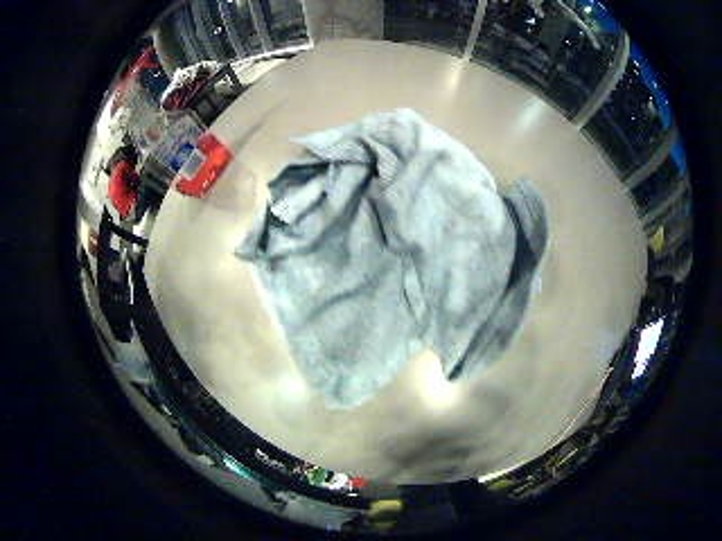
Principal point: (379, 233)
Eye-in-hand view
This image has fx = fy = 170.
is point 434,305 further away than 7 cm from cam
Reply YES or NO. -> YES
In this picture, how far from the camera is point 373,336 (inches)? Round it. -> It's 5 in away.
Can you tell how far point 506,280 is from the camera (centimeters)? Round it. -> Maybe 12 cm.
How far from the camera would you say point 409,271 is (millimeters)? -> I'd say 163 mm.
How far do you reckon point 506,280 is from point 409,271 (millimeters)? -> 90 mm or so.
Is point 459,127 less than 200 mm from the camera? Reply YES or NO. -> NO
